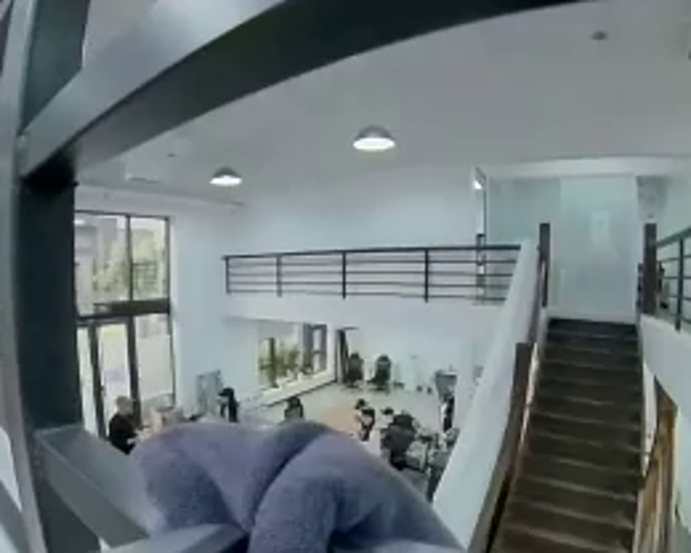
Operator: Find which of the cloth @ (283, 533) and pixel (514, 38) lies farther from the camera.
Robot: pixel (514, 38)
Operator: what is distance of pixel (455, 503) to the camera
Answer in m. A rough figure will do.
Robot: 2.2
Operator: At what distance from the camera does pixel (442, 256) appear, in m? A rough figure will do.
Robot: 6.8
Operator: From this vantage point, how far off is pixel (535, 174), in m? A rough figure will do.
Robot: 7.3
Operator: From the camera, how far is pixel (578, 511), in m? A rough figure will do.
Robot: 3.3
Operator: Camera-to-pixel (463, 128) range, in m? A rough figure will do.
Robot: 6.3
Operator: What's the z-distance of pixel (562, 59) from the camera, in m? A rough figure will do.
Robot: 5.3
